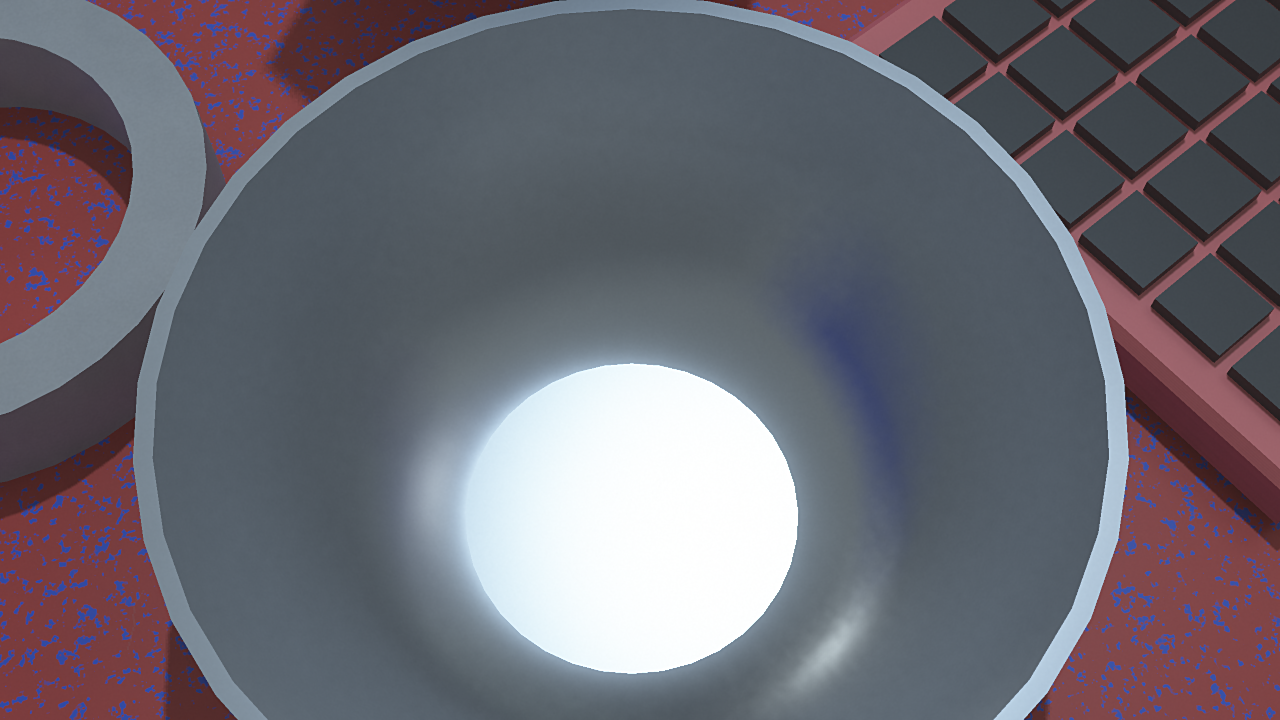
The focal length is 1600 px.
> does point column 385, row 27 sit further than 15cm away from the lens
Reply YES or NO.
YES
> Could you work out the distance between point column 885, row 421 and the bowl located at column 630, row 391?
Just about 5.0cm.
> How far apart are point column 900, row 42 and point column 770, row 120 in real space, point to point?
approx 5.2cm
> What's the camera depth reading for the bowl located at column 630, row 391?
That's 31.0cm.
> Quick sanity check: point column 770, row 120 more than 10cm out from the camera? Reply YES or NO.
YES
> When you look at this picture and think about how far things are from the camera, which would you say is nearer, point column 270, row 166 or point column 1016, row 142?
That's point column 270, row 166.
